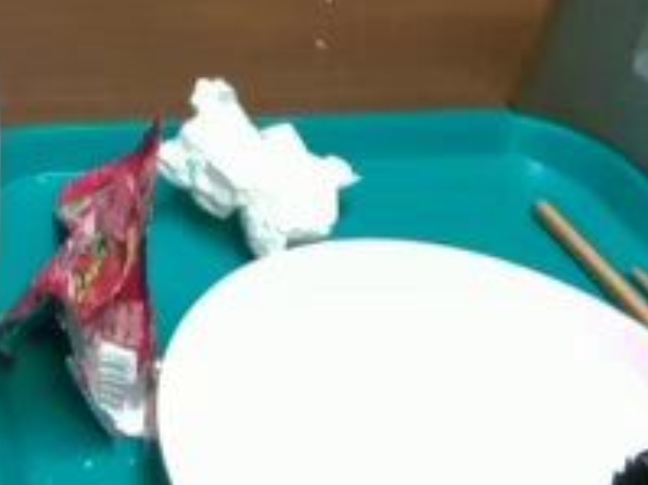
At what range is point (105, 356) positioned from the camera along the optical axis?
1.043 ft

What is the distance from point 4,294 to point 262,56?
241 mm

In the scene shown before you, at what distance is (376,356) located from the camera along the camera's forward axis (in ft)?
1.210

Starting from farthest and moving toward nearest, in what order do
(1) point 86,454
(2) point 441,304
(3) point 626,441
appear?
(2) point 441,304 > (3) point 626,441 > (1) point 86,454

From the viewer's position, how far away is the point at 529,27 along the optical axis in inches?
25.77

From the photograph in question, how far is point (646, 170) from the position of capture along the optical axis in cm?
50.2

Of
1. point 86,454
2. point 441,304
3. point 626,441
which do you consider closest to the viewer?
point 86,454

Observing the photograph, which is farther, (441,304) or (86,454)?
(441,304)

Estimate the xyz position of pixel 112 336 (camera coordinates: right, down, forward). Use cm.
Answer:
(-6.4, 2.9, 32.0)

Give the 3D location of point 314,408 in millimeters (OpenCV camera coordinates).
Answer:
(-5, 51, 343)

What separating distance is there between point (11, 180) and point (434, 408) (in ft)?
0.587

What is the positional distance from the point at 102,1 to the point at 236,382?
298 mm

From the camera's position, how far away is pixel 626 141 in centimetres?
51.0

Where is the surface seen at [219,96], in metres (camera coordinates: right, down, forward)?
(-0.043, -0.060, 0.430)

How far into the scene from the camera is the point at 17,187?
0.401 meters

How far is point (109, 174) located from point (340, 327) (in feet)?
0.332

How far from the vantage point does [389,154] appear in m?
0.486

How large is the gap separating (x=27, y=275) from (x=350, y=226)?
0.135m

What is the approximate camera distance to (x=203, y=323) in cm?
34.1

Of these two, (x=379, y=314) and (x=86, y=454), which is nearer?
(x=86, y=454)

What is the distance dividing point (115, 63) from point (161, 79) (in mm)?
25

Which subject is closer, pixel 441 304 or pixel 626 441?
pixel 626 441

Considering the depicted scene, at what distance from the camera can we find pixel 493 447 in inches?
13.76
